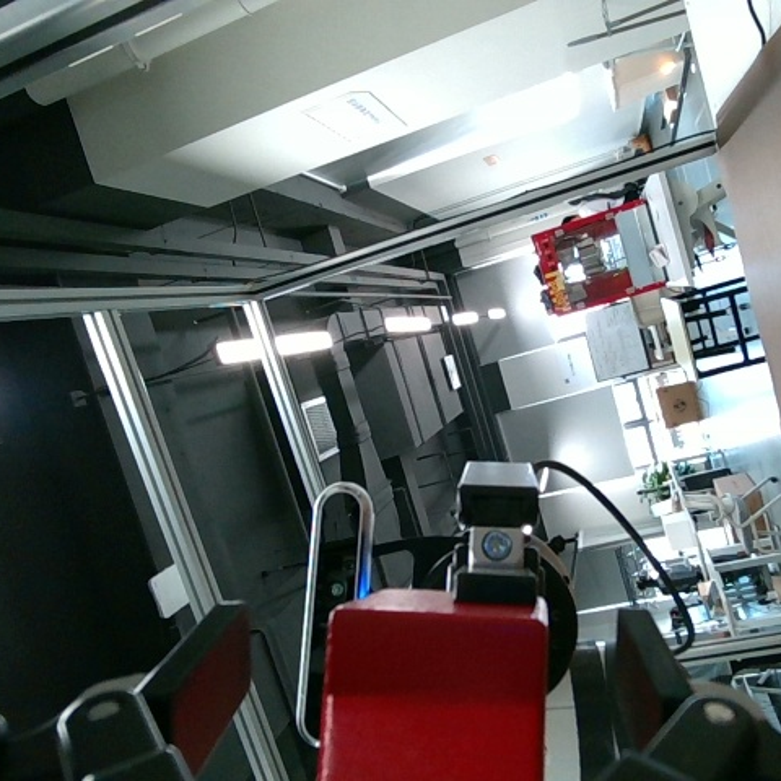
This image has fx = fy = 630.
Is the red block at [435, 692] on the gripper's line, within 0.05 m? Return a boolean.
True
